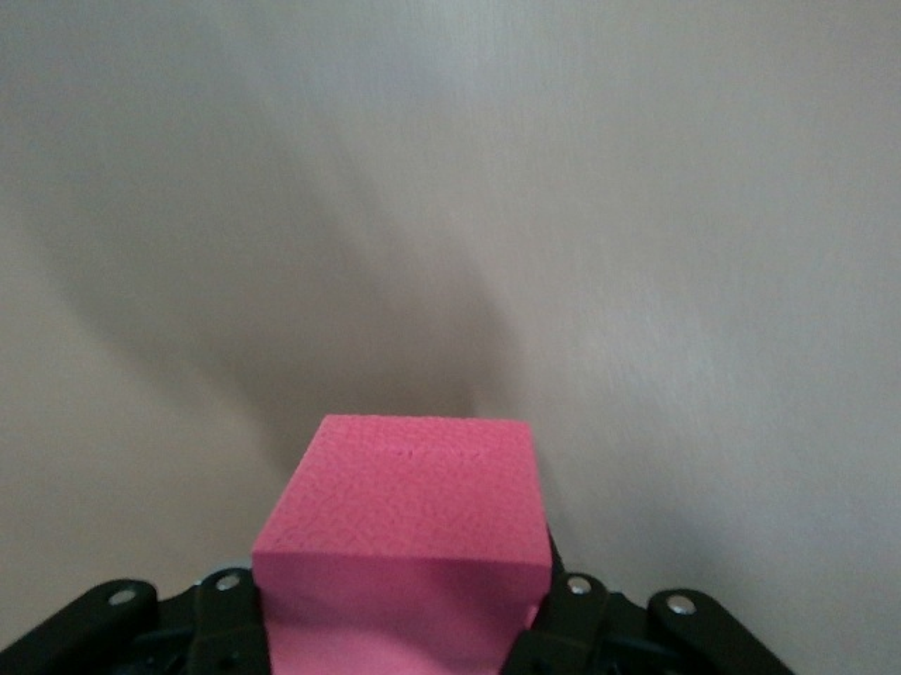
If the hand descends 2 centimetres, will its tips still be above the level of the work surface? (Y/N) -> Y
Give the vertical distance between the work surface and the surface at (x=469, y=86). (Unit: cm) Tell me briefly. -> The surface at (x=469, y=86) is 0.0 centimetres above the work surface.
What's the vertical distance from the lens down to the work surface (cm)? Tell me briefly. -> The lens's height over the work surface is 18.8 centimetres.
